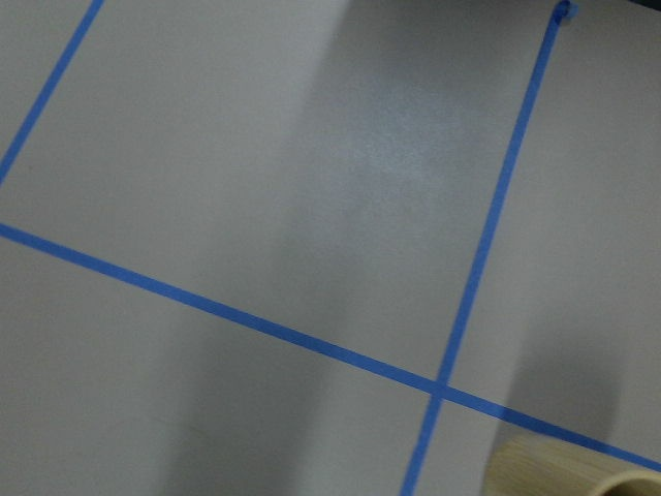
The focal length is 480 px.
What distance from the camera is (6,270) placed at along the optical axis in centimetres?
37.5

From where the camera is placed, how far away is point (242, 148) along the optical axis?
411mm

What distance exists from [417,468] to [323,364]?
0.363 ft

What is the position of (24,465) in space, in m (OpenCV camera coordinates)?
(-0.229, 0.163, 0.354)

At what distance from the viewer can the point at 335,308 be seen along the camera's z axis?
0.40 m

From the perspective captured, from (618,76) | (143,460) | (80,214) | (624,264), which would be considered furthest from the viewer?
(618,76)

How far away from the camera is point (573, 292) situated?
0.42m

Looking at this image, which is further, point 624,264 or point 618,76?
point 618,76

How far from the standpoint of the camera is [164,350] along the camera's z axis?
0.38m

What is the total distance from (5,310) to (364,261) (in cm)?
28.6

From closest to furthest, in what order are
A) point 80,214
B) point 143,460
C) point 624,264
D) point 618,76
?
point 143,460 → point 80,214 → point 624,264 → point 618,76

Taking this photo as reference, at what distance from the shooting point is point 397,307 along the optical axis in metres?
0.40

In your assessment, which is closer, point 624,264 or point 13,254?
point 13,254

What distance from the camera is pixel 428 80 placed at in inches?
17.26

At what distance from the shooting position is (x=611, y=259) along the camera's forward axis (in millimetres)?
425

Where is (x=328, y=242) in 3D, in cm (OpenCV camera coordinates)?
(-0.2, -0.4, 40.4)

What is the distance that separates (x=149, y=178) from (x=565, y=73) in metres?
0.39

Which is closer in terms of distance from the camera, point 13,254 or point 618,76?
point 13,254

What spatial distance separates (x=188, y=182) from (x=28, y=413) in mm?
215

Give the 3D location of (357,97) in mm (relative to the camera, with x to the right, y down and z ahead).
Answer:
(23, -134, 429)

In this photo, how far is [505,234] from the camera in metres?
0.42

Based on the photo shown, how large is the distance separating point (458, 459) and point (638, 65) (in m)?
0.41

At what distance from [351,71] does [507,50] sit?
152 millimetres
